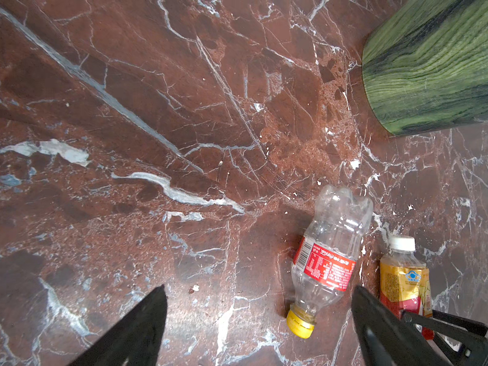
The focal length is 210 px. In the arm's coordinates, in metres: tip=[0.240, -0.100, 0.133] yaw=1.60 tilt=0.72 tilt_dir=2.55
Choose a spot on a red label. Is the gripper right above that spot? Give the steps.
Red label: at (325, 266)
Going straight down, the gripper lands at: (199, 248)
Gap right in the picture ≈ 0.117 m
Gap up in the picture ≈ -0.018 m
Picture right, in the arm's axes = (cos(yaw), sin(yaw)) = (cos(1.60), sin(1.60)) = (-0.029, 1.000)
Picture up, in the arm's axes = (-sin(yaw), cos(yaw)) = (-1.000, -0.029)
Move = gap right × picture right + gap up × picture up = 0.117 × (-0.029, 1.000) + (-0.018) × (-1.000, -0.029) = (0.015, 0.118) m
Goal = tip + move = (0.240, -0.100) + (0.015, 0.118) = (0.255, 0.018) m
Distance to move = √(0.015² + 0.118²) = 0.119 m
Lined up (within 0.02 m)? 0.119 ≥ 0.02, so no
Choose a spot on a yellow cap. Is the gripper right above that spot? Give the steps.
Yellow cap: at (301, 328)
Going straight down, the gripper lands at: (199, 248)
Gap right in the picture ≈ 0.105 m
Gap up in the picture ≈ -0.084 m
Picture right, in the arm's axes = (cos(yaw), sin(yaw)) = (cos(1.60), sin(1.60)) = (-0.029, 1.000)
Picture up, in the arm's axes = (-sin(yaw), cos(yaw)) = (-1.000, -0.029)
Move = gap right × picture right + gap up × picture up = 0.105 × (-0.029, 1.000) + (-0.084) × (-1.000, -0.029) = (0.081, 0.107) m
Goal = tip + move = (0.240, -0.100) + (0.081, 0.107) = (0.321, 0.007) m
Distance to move = √(0.081² + 0.107²) = 0.134 m
Lined up (within 0.02 m)? 0.134 ≥ 0.02, so no
